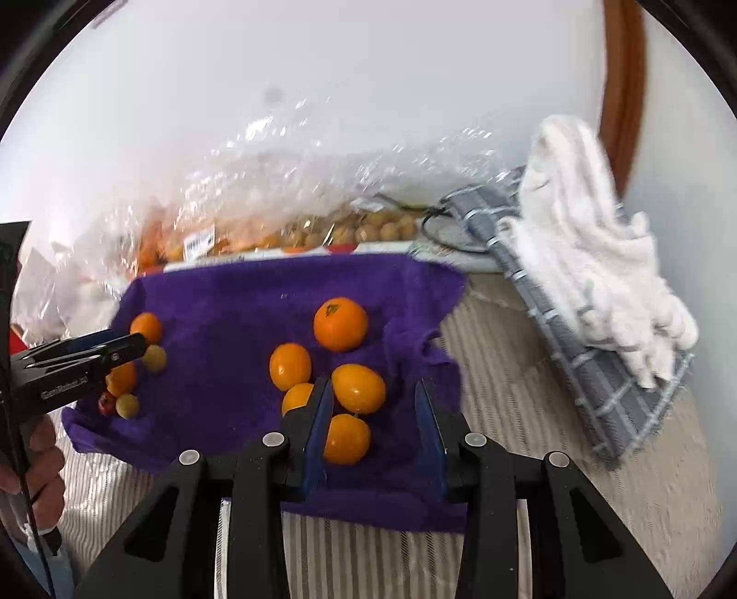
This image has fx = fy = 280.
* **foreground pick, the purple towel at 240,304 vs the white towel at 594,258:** The white towel
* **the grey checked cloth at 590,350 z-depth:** 6.8 inches
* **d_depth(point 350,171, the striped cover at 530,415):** 3.2 inches
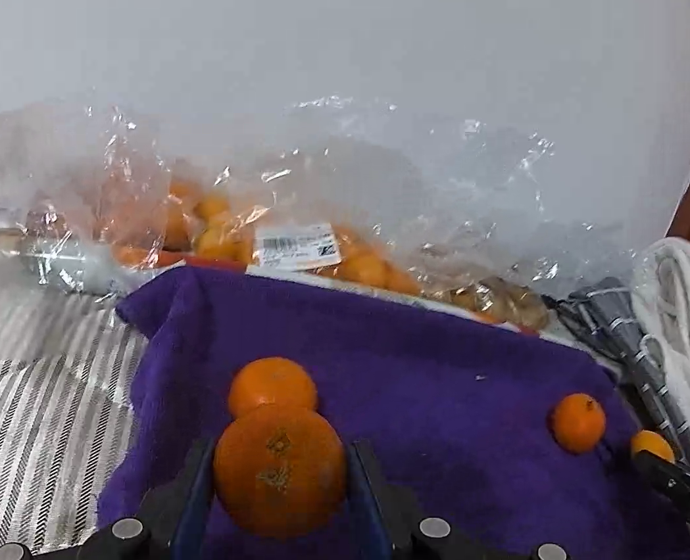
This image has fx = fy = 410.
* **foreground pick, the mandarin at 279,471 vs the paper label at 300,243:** The mandarin
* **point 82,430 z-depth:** 5.6 inches
